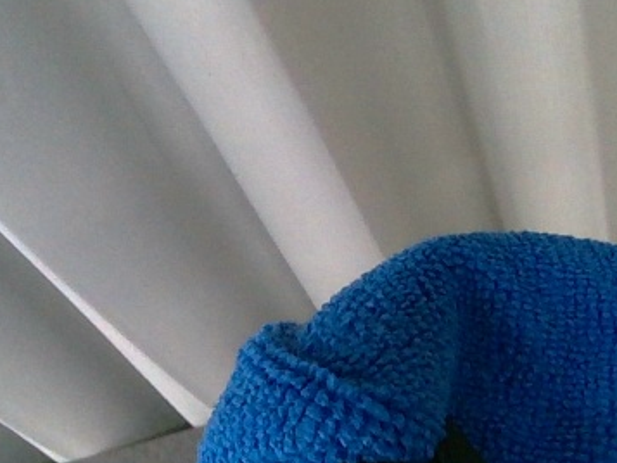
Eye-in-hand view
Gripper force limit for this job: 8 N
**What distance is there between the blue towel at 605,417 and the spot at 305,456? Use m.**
0.055 meters

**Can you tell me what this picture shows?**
A bright blue, fuzzy cloth is in the lower right, in front of pale, curtain-like vertical folds that look tilted.

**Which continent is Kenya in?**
Kenya is in Africa.

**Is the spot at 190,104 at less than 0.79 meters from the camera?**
Yes

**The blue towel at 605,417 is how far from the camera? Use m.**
0.109 meters

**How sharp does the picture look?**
A bit soft and grainy.

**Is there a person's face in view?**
No, there is no face in view.

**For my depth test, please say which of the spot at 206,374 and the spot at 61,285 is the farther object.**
The spot at 206,374

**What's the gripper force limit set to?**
8 N

